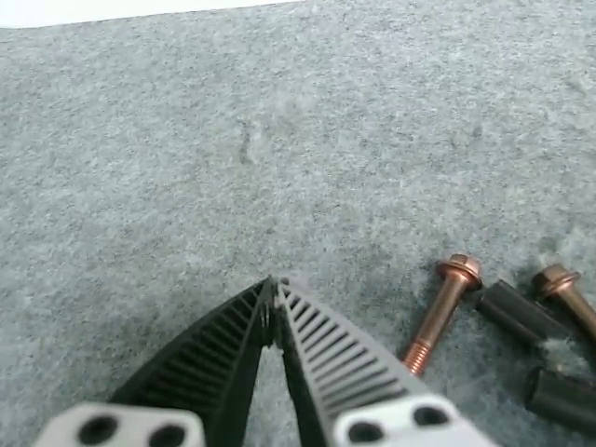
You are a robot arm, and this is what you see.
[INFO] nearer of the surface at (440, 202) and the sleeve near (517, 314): The sleeve near (517, 314).
